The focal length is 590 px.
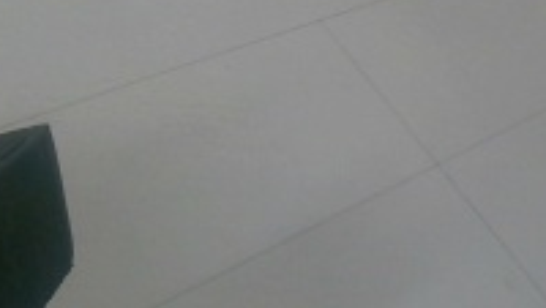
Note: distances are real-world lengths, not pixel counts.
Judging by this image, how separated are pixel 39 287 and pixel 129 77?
18.1 centimetres

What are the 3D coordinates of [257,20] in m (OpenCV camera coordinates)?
(-0.006, -0.061, 0.281)

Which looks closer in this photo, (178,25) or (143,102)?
(143,102)

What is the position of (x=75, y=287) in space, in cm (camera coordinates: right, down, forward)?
(-6.5, 4.4, 19.7)

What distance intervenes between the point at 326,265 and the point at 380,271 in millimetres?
20

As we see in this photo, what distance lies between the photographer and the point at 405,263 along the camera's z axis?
0.215m

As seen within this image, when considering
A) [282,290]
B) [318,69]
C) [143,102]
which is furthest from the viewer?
[318,69]

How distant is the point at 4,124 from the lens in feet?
0.761

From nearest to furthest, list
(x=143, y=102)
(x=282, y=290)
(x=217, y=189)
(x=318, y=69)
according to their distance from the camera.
(x=282, y=290), (x=217, y=189), (x=143, y=102), (x=318, y=69)

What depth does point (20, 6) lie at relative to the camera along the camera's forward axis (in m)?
0.269

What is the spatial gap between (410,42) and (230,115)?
0.325ft

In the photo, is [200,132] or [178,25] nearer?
[200,132]

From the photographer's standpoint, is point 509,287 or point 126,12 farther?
point 126,12

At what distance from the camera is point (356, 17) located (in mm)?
289

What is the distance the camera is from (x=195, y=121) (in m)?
0.243

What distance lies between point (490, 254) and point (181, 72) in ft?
0.482

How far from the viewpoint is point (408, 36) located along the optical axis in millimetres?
285

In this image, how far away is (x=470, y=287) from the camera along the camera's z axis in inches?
8.33

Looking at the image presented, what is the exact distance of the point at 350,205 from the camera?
22.7cm

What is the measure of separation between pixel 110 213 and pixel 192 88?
0.218ft

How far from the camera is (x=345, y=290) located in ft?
0.675

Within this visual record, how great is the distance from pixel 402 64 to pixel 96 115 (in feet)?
0.448

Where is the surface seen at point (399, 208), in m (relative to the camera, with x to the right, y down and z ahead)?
(0.050, 0.022, 0.229)
